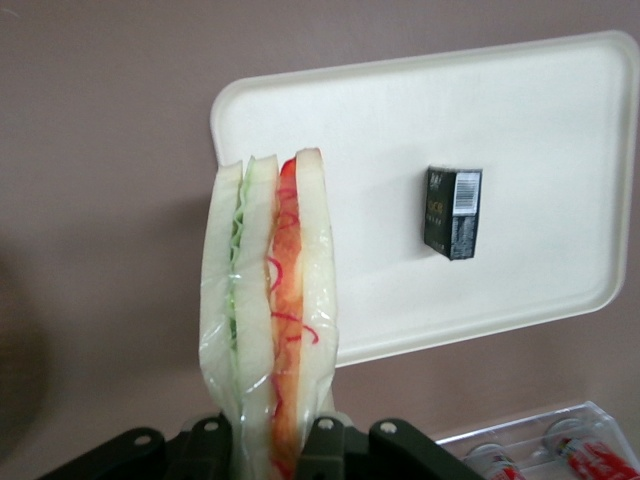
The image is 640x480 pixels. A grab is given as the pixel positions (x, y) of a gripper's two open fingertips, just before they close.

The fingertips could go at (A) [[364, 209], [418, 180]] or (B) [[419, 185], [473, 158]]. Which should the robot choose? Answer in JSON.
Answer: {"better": "B", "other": "misses"}

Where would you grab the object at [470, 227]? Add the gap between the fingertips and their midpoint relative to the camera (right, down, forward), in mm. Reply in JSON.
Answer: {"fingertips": [[411, 212], [484, 207]], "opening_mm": 67, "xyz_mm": [108, -31, 335]}

